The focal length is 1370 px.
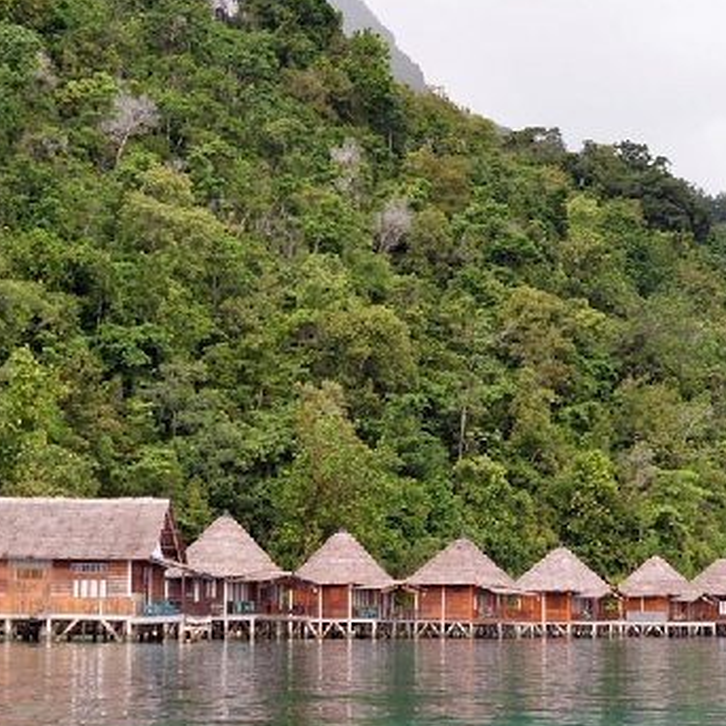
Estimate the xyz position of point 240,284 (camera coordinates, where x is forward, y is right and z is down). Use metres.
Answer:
(57.29, -5.15, -3.28)

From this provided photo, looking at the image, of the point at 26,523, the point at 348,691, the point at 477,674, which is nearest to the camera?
the point at 348,691

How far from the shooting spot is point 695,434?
66087 mm

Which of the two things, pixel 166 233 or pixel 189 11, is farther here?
pixel 189 11

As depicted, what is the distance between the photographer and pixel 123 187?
191ft

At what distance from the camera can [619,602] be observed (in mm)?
55635

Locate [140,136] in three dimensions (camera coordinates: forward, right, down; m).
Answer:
(64.37, -10.46, -10.65)

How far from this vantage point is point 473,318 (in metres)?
64.9

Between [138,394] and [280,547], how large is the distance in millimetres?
7477

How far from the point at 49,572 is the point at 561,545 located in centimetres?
2589

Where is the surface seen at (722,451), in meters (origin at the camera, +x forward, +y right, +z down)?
(66.25, 17.17, 4.26)

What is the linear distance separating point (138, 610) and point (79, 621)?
1574mm

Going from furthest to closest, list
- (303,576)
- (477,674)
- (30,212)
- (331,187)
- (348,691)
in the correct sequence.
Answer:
(331,187) > (30,212) > (303,576) > (477,674) > (348,691)

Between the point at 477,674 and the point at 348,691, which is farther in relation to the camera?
the point at 477,674

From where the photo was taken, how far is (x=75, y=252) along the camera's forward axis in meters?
51.6

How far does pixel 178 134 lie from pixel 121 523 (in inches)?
1389

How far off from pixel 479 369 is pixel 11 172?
2198 centimetres

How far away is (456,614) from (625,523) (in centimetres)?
1364

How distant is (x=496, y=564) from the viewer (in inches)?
2104

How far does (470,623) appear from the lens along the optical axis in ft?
155

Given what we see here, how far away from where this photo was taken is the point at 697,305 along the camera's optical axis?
81130 mm

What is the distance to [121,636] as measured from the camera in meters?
36.3

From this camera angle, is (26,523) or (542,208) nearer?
(26,523)
